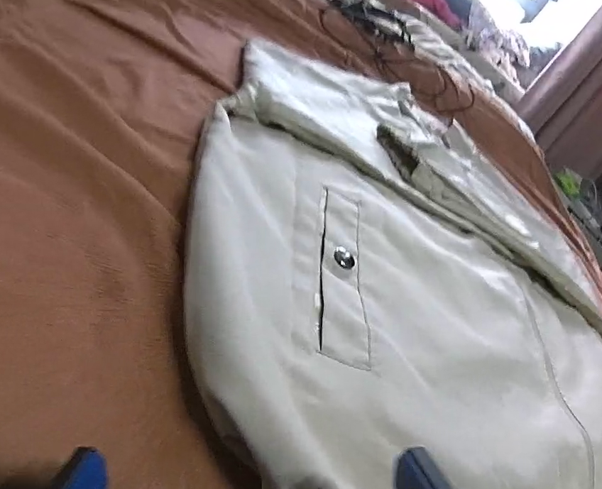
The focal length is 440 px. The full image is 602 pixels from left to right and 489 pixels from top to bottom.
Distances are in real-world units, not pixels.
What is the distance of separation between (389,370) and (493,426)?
84 millimetres

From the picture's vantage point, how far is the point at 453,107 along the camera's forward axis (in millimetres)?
963

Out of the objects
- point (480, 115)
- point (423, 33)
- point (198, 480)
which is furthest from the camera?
point (423, 33)

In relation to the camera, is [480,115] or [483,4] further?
[483,4]

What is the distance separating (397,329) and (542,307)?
0.989ft

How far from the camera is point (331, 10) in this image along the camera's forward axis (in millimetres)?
899

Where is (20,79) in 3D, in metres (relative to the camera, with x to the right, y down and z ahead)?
(-0.197, -0.133, 0.259)

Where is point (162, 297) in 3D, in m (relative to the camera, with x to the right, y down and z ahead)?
(-0.064, 0.023, 0.194)

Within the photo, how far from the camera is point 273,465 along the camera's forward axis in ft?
0.43

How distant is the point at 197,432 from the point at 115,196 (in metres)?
0.14

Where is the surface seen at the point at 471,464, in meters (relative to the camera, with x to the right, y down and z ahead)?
(0.090, 0.105, 0.190)

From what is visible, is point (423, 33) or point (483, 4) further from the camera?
point (483, 4)

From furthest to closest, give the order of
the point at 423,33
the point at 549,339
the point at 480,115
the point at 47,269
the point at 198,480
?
the point at 423,33 → the point at 480,115 → the point at 549,339 → the point at 47,269 → the point at 198,480

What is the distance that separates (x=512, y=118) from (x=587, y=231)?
3.091 ft

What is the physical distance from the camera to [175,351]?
175 millimetres

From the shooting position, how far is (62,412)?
130 mm

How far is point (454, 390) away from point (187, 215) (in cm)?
18.0

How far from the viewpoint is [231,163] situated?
0.858 ft

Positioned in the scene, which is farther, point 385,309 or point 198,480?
point 385,309

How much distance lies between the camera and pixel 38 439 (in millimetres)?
118

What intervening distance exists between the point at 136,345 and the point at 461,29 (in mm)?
2098

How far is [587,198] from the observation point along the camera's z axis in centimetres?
179.9

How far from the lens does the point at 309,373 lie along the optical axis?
17.6cm
